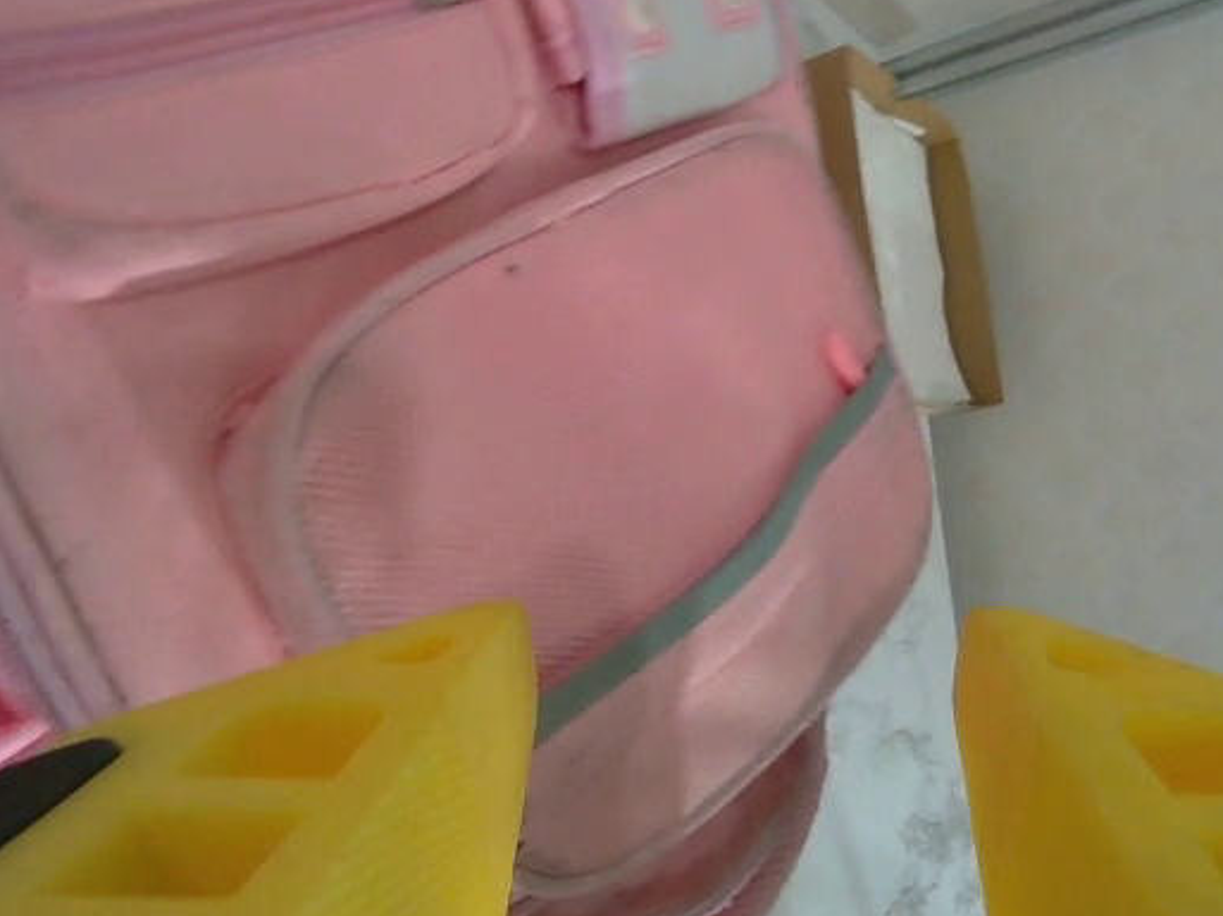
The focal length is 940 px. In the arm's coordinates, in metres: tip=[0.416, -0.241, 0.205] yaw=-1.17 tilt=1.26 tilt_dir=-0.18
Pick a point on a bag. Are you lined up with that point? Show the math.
Bag: at (425, 282)
Going straight down, the gripper lands at: (147, 682)
Gap right in the image ~ 0.020 m
Gap up in the image ~ 0.076 m
Image right, in the arm's axes = (cos(yaw), sin(yaw)) = (cos(-1.17), sin(-1.17)) = (0.390, -0.921)
Image up, in the arm's axes = (-sin(yaw), cos(yaw)) = (0.921, 0.390)
Move = gap right * image right + gap up * image up = 0.020 * (0.390, -0.921) + 0.076 * (0.921, 0.390) = (0.078, 0.011) m
Goal = tip + move = (0.416, -0.241) + (0.078, 0.011) = (0.494, -0.230) m
Length of the move = sqrt(0.078**2 + 0.011**2) = 0.079 m
Lined up (within 0.02 m)? 0.079 >= 0.02, so no
